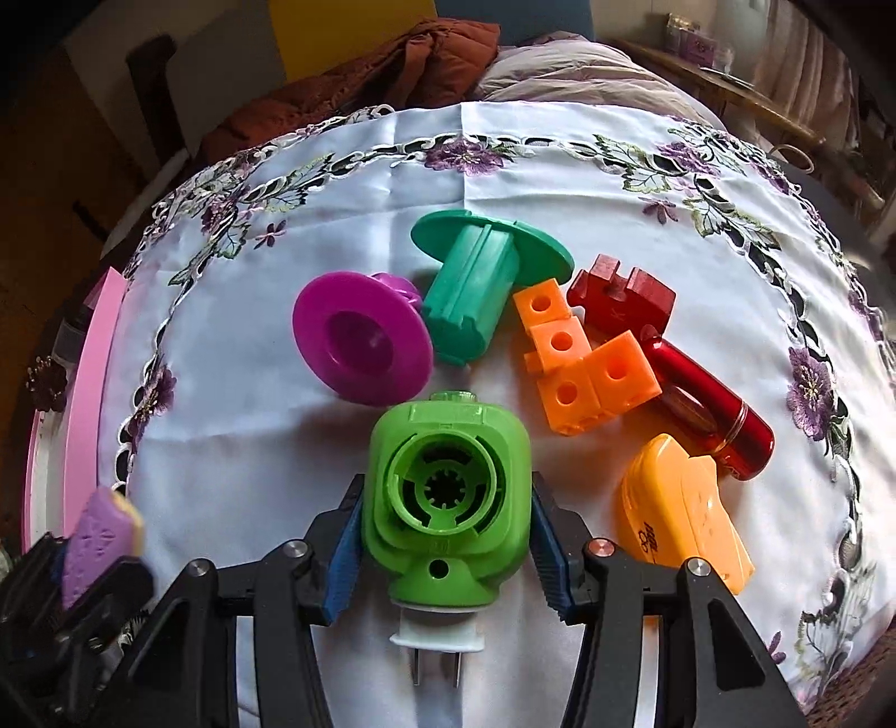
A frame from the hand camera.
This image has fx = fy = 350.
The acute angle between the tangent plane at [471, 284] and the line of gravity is 77 degrees.
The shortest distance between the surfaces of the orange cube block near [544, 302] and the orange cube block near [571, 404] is 20 mm.
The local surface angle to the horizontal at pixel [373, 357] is 46 degrees.
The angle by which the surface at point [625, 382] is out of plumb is 54 degrees.
